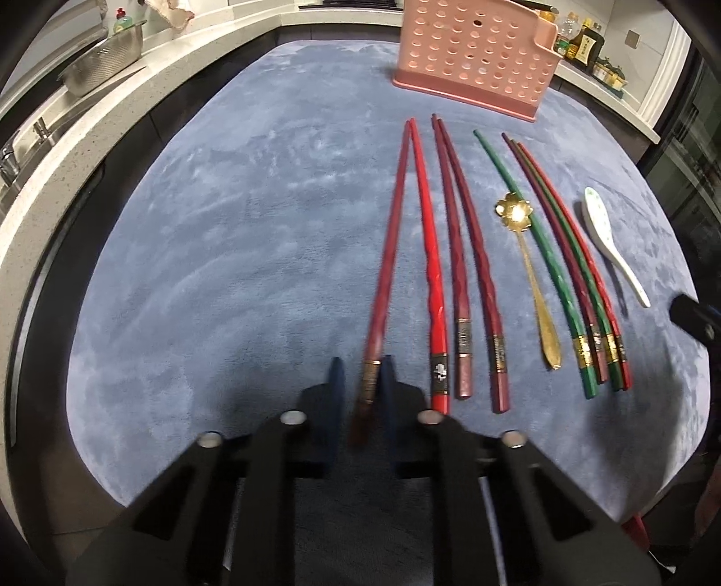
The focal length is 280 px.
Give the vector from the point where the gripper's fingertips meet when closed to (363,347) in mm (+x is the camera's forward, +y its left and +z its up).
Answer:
(-1, -1, 9)

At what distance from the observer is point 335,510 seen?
96mm

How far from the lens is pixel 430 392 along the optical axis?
122 millimetres

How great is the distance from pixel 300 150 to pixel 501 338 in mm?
188

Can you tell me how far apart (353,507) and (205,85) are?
53.3 cm

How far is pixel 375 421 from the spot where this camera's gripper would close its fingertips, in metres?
0.029

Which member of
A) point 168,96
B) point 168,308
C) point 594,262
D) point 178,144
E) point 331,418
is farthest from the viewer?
point 168,96

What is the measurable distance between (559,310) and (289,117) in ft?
0.873

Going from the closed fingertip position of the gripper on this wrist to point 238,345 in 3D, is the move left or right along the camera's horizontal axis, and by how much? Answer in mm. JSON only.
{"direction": "left", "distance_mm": 61}

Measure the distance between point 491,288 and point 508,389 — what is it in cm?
5.6

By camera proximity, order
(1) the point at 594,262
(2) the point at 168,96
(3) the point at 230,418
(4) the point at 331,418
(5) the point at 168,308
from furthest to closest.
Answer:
1. (2) the point at 168,96
2. (1) the point at 594,262
3. (5) the point at 168,308
4. (3) the point at 230,418
5. (4) the point at 331,418

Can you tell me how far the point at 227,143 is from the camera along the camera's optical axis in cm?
19.6

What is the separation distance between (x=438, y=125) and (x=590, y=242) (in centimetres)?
17.0

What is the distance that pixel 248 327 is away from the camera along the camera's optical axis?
130 millimetres

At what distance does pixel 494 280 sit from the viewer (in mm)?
149

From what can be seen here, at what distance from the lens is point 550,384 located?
123 millimetres

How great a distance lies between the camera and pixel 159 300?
0.438ft

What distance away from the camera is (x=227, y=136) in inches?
7.92

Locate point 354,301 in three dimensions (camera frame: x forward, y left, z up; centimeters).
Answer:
(13.9, 0.3, -0.5)

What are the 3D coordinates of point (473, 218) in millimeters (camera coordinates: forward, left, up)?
(163, -72, 47)

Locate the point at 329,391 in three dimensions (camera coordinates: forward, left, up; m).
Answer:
(0.095, 0.011, -0.036)

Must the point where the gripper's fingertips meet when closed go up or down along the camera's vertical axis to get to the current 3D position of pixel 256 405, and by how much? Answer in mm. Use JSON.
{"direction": "down", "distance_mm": 18}

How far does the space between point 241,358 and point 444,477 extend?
107 mm

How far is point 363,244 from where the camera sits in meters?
0.153

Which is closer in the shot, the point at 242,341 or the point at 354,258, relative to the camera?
the point at 242,341

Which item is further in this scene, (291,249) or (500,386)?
(291,249)

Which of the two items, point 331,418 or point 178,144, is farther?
point 178,144
